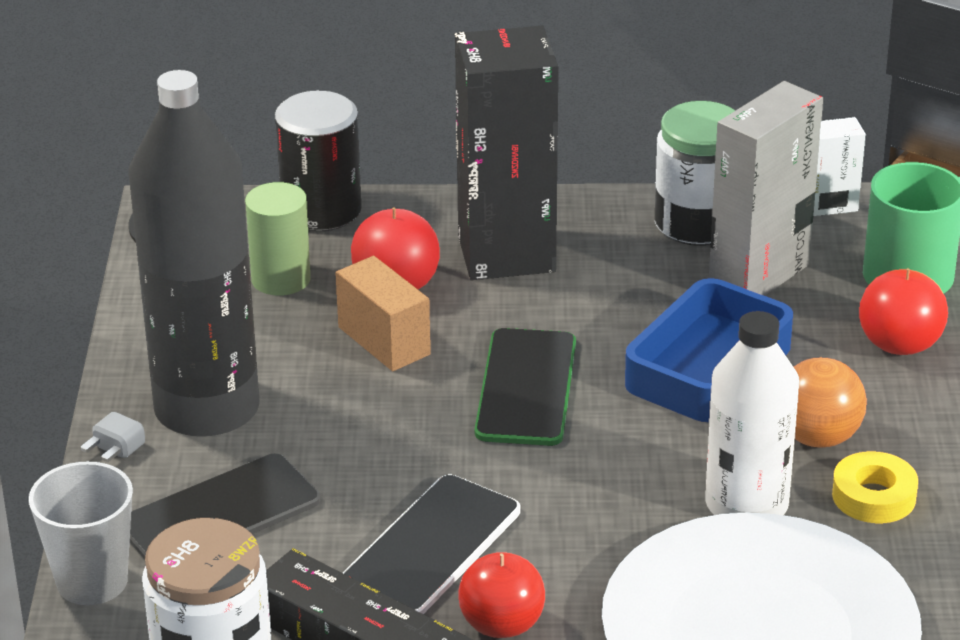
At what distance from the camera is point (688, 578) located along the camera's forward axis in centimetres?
190.9

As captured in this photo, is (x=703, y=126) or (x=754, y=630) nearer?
(x=754, y=630)

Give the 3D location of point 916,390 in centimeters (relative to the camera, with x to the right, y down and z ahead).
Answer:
(36.4, 5.9, 210.5)

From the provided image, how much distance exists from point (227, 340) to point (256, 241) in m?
0.200

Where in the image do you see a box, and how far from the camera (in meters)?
(765, 189), 2.142 meters

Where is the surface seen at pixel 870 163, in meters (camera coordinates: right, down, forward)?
(0.641, -0.257, 4.136)

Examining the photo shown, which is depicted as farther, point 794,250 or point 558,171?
point 558,171

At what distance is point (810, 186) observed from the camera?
219.8 centimetres

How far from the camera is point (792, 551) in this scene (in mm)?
1927

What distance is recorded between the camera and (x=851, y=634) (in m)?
1.861

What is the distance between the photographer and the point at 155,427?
207.3cm

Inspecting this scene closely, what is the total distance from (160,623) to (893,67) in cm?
222.4

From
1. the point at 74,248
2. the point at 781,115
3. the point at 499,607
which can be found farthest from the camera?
the point at 74,248

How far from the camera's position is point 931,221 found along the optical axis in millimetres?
2161

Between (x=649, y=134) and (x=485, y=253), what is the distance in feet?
6.644

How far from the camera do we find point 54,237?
13.059 feet

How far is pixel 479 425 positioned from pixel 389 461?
0.081m

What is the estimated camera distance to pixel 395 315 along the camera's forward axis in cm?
210.1

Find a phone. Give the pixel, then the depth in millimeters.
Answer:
(526,387), 2099 millimeters
